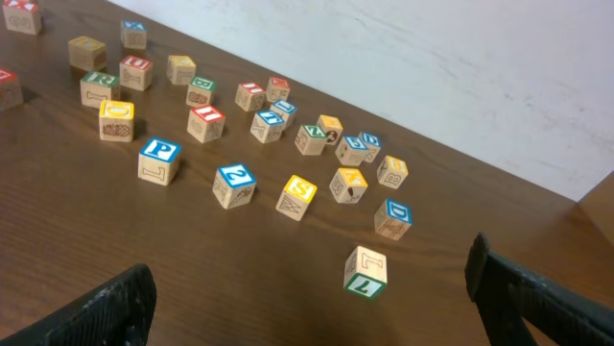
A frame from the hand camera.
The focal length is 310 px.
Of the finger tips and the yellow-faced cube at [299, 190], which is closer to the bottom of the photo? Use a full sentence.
The finger tips are closer to the bottom edge than the yellow-faced cube at [299, 190].

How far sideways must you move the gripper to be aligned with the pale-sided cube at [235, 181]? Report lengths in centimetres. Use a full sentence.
To be in line with the pale-sided cube at [235, 181], the fingertips should slide 7 centimetres to the left.

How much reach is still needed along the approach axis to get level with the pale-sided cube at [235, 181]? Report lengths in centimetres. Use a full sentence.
Looking down the gripper's axis, the fingertips are behind the pale-sided cube at [235, 181] by 19 centimetres.

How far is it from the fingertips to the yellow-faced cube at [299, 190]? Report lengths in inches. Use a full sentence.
From the end effector fingertips to the yellow-faced cube at [299, 190] it is 9 inches.

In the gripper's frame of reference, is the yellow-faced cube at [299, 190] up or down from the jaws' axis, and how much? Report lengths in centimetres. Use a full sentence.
The gripper's vertical error to the yellow-faced cube at [299, 190], expressed in its own frame, is 8 centimetres down.

